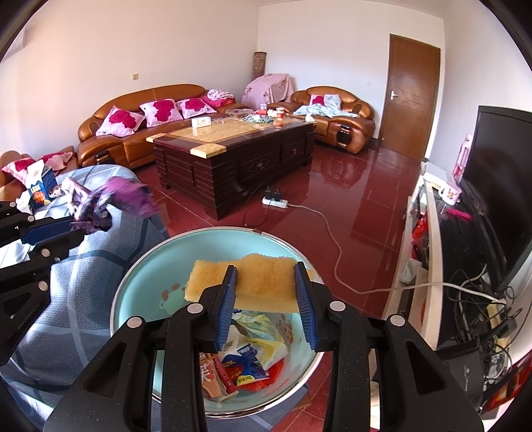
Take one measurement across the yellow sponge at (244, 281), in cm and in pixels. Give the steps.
Physical span ≈ 3.3 cm
Edges: (241, 309), (247, 255)
Span in pixels = √((247 - 241)² + (309 - 255)²) = 54 px
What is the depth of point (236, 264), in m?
0.124
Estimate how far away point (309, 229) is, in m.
1.219
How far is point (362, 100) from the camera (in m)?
2.727
